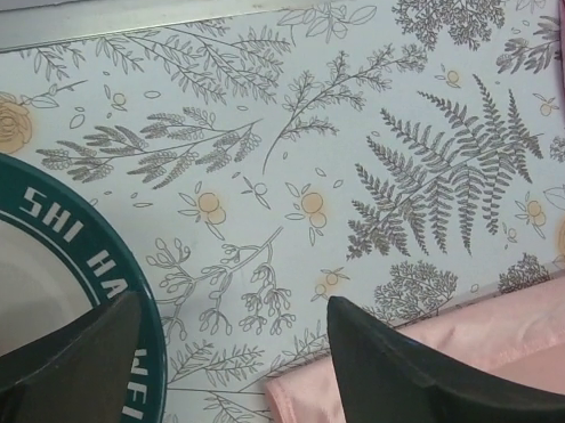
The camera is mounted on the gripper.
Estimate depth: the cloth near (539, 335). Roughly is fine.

28 centimeters

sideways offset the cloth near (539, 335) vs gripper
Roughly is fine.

19 centimeters right

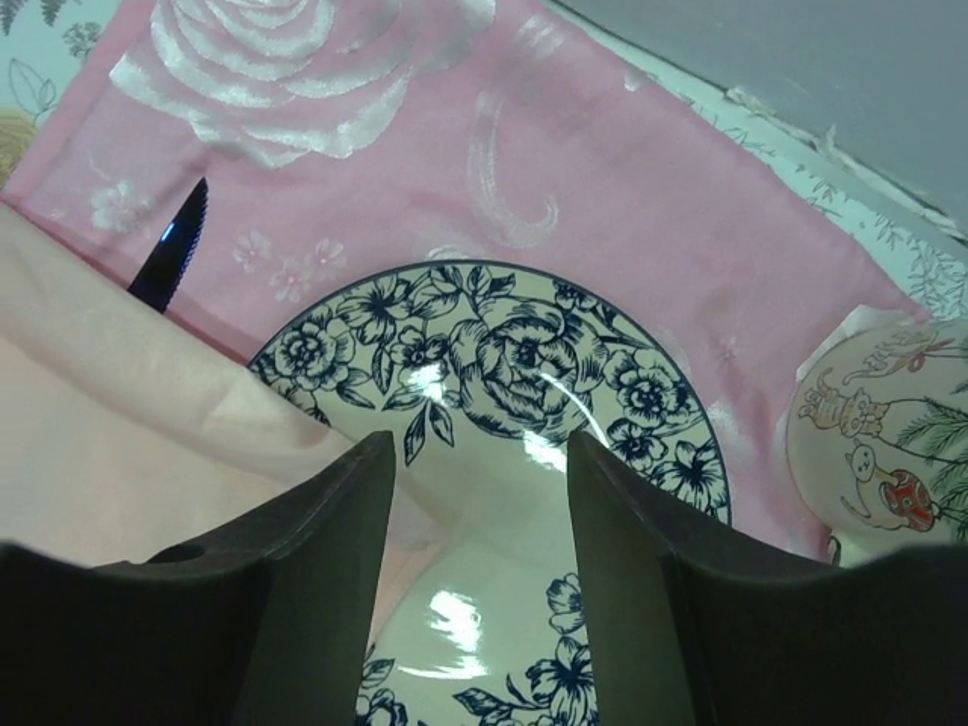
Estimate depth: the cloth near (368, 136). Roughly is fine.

25 centimeters

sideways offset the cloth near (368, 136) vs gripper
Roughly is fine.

5 centimeters left

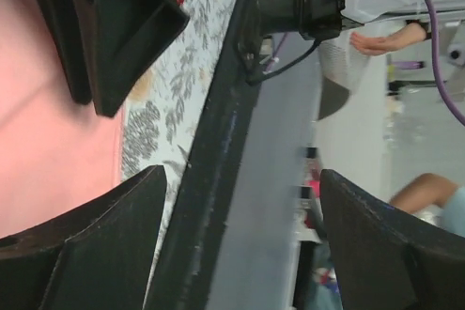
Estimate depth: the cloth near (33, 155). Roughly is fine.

21 centimeters

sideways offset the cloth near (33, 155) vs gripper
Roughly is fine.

12 centimeters left

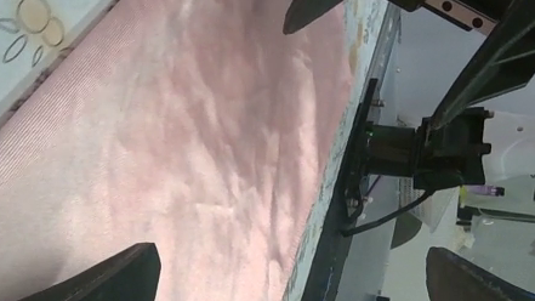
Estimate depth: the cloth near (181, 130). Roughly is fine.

21 centimeters

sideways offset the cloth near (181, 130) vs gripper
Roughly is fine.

5 centimeters left

